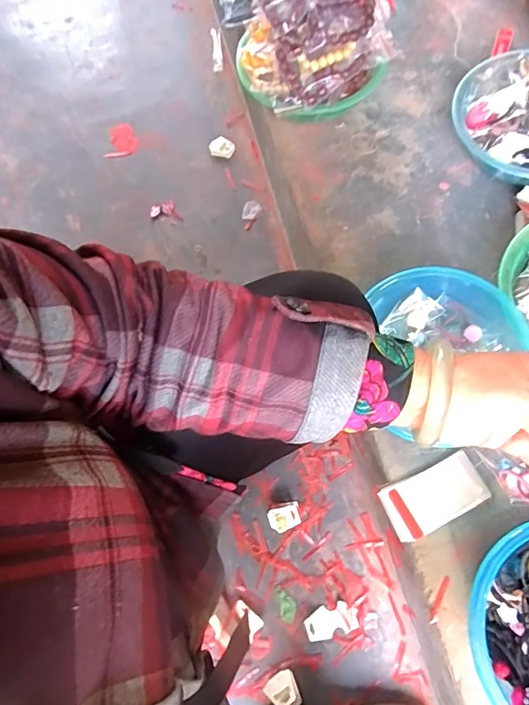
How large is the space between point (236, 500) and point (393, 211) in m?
0.499

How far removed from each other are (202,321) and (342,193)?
513mm

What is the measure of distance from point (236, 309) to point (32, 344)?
13.3cm

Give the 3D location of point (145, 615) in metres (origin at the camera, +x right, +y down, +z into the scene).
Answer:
(-0.058, 0.131, 0.235)

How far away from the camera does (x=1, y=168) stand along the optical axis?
3.586 feet

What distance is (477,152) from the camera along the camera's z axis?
0.680m

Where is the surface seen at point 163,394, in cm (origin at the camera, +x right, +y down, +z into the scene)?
(-6.5, 2.8, 31.5)

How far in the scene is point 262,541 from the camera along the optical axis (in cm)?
74.0

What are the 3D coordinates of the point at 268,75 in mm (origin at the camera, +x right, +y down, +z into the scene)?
(9, -420, 723)

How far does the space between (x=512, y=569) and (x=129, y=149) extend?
1046 mm

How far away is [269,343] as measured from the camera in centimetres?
30.7

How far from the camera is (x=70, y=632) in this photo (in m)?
0.194

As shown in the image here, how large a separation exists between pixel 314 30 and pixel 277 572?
0.787 metres

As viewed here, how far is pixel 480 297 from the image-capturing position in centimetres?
58.4

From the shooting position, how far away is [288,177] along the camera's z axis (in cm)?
76.4

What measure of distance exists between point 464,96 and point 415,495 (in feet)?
1.929

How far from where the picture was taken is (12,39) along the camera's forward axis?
120.9 cm

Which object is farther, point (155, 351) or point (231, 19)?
point (231, 19)

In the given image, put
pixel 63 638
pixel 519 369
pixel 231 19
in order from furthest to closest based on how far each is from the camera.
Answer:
pixel 231 19 → pixel 519 369 → pixel 63 638

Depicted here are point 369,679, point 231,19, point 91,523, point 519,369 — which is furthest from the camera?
point 231,19

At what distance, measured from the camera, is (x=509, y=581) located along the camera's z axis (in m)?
0.483

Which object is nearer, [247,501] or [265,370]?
[265,370]

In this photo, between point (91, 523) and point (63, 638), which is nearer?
point (63, 638)
